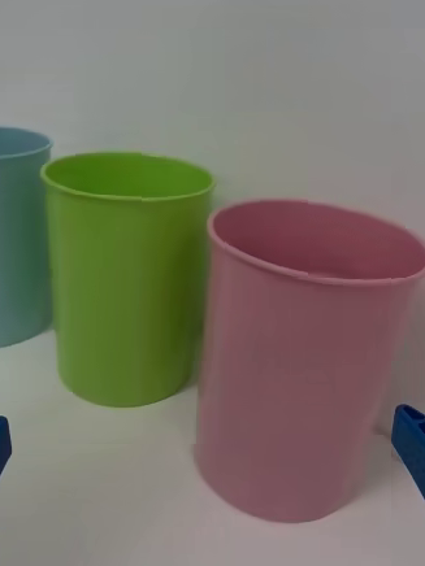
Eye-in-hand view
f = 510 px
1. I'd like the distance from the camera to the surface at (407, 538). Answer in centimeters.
41.5 centimeters
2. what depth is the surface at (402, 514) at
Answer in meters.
0.436 meters
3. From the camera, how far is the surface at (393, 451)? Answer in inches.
19.9 inches
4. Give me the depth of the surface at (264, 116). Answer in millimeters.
490 millimeters
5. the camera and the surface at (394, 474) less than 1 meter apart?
yes
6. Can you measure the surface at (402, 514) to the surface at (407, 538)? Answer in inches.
0.9 inches
